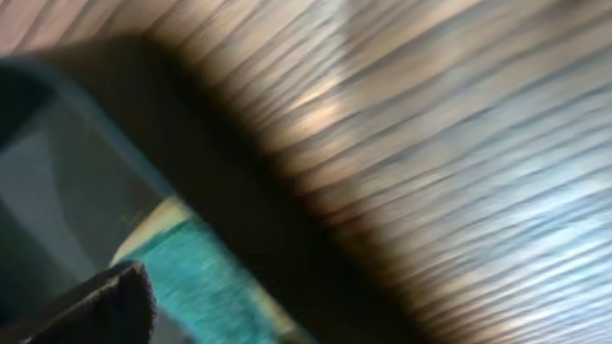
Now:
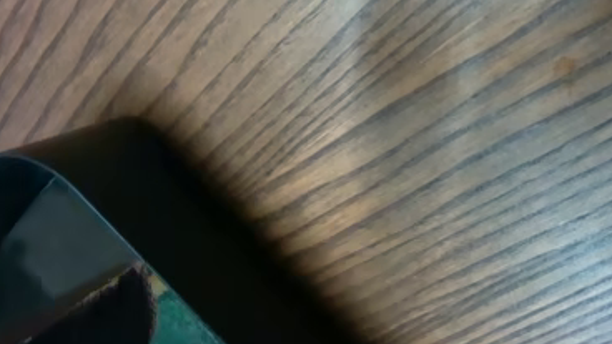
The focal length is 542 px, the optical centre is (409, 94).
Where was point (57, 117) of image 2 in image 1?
[49, 30]
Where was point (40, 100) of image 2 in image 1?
[29, 11]
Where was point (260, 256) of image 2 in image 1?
[277, 193]
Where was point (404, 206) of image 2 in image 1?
[443, 143]
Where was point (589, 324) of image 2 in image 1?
out of view
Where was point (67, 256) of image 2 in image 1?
[57, 188]
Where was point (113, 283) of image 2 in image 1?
on the gripper
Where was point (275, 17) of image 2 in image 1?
out of view
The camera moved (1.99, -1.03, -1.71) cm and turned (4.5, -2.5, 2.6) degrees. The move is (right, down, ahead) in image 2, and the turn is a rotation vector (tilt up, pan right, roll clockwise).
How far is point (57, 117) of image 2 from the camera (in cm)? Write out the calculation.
Same point in image 1: (49, 30)
Lens distortion: small
Without the rotation = (49, 30) rotated by (-4.5, 2.5, -2.6) degrees = (82, 89)
Disparity in y = 89 - 117 = -28 px
Pixels from centre = 89 - 94 = -5 px
Depth = (focal length × move down - pixels from centre × move ahead) / disparity = (542 × (-1.03) - (-5) × (-1.71)) / (-28) = (-558.26 - 8.55) / (-28) = -566.81 / (-28) = 20.2 cm
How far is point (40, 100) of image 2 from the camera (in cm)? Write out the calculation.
Same point in image 1: (29, 11)
Lens distortion: small
Without the rotation = (29, 11) rotated by (-4.5, 2.5, -2.6) degrees = (64, 72)
Disparity in y = 72 - 100 = -28 px
Pixels from centre = 72 - 94 = -22 px
Depth = (focal length × move down - pixels from centre × move ahead) / disparity = (542 × (-1.03) - (-22) × (-1.71)) / (-28) = (-558.26 - 37.62) / (-28) = -595.88 / (-28) = 21.3 cm
